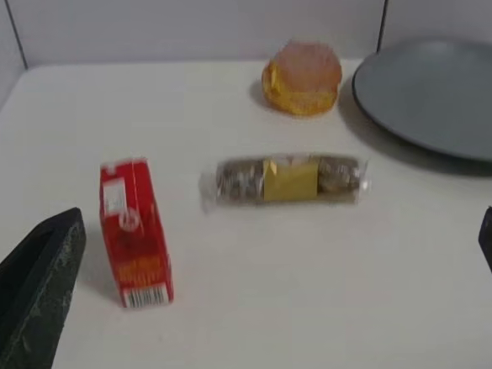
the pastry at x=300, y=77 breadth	0.075 m.
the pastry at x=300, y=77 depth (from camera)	0.500 m.
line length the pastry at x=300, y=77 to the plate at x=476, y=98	0.181 m.
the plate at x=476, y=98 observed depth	0.533 m.
